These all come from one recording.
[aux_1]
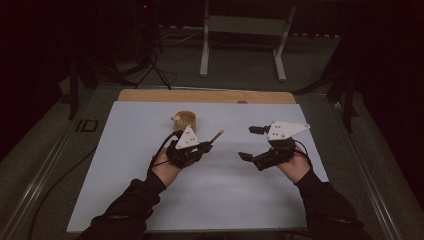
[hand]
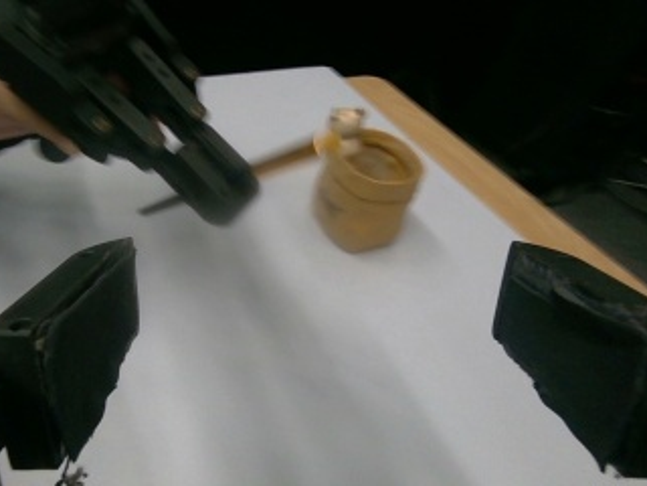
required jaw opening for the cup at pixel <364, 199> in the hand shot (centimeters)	7.3
